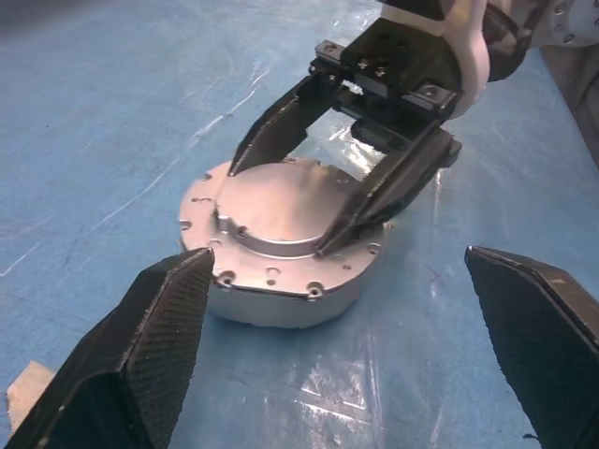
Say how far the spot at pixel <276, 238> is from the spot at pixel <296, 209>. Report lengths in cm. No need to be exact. 2cm.
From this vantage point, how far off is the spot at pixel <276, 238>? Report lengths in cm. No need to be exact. 15cm.
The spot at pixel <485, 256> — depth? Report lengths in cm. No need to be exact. 9cm.
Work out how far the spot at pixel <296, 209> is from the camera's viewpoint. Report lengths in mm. 160mm.
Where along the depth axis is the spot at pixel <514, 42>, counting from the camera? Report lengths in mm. 171mm.
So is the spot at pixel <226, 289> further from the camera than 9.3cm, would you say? Yep.
